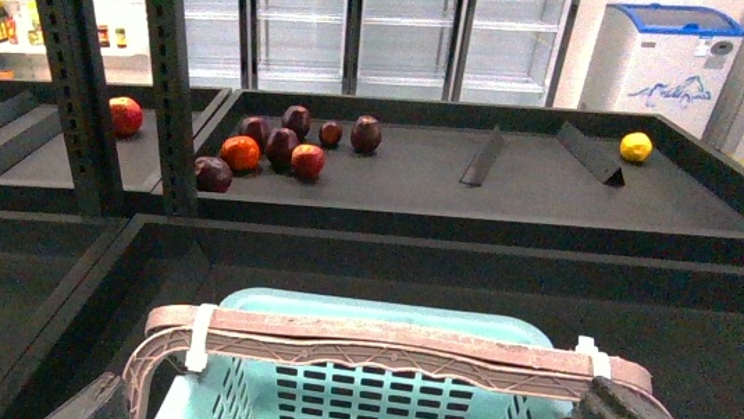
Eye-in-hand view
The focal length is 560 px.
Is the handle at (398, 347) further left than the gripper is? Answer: no
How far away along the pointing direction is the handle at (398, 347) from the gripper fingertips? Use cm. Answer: 14.6
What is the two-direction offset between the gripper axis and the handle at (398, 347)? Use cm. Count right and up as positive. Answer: [4.2, -10.2]
